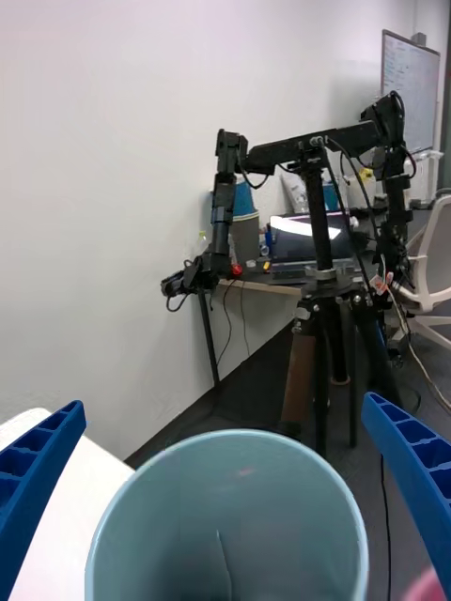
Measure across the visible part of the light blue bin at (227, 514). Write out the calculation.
Physical size: about 16.1 cm
Edge pixels: (103, 515), (360, 515)
Apparent size = 360 - 103 = 257 px
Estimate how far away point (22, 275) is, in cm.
118.2
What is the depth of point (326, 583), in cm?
24.5
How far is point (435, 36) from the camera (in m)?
4.428
